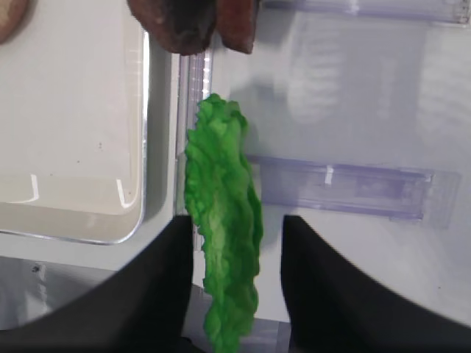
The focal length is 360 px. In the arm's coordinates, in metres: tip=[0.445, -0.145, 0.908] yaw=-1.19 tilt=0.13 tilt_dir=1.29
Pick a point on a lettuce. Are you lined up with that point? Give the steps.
Lettuce: pixel (224, 243)
Going straight down, the gripper lands at: (247, 186)
Offset right in the image ≈ -0.009 m
Offset up in the image ≈ -0.025 m
Image right, in the arm's axes = (cos(yaw), sin(yaw)) = (cos(-1.19), sin(-1.19)) = (0.372, -0.928)
Image up, in the arm's axes = (-sin(yaw), cos(yaw)) = (0.928, 0.372)
Move = offset right · image right + offset up · image up = -0.009 · (0.372, -0.928) + (-0.025) · (0.928, 0.372) = (-0.027, -0.001) m
Target = tip + move = (0.445, -0.145) + (-0.027, -0.001) = (0.418, -0.146) m
Distance to move = √((-0.027)² + (-0.001)²) = 0.027 m
Lined up (within 0.02 m)? 0.027 ≥ 0.02, so no
